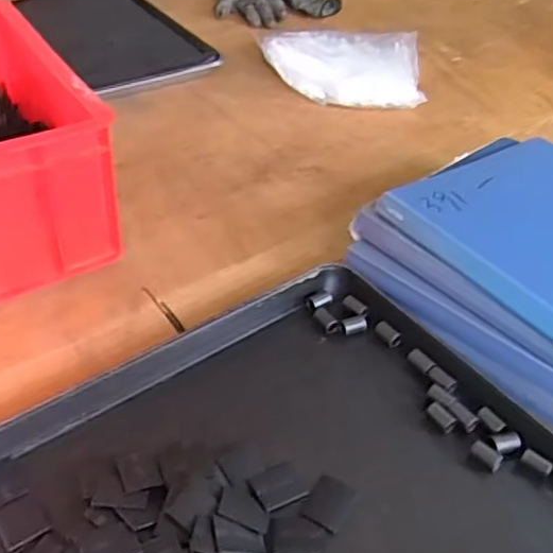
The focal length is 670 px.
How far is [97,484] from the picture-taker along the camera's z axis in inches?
17.08

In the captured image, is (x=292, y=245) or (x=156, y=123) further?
(x=156, y=123)

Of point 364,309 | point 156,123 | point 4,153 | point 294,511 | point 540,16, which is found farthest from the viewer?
point 540,16

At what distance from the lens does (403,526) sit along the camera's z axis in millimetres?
432

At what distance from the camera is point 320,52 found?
874 millimetres

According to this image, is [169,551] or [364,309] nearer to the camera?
[169,551]

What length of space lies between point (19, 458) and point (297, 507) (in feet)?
0.63

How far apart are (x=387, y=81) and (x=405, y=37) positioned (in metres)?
0.14

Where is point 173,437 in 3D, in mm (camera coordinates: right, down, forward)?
(-72, 112, 474)

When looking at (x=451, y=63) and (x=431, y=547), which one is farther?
(x=451, y=63)

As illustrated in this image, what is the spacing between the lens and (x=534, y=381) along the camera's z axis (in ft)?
1.65

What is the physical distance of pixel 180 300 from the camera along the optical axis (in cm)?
58.2

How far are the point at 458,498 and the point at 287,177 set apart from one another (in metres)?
0.39

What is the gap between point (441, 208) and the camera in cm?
57.0

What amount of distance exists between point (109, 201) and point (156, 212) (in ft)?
0.38

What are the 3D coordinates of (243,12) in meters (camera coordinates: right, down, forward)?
(-0.052, -0.416, 1.030)

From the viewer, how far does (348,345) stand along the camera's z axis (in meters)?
0.55

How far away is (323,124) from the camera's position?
32.08 inches

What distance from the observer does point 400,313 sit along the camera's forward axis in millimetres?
546

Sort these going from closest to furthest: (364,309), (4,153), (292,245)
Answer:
(4,153), (364,309), (292,245)

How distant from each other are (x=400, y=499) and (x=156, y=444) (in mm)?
169

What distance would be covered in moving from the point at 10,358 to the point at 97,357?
67mm

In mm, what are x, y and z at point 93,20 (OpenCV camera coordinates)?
(-285, -400, 1029)
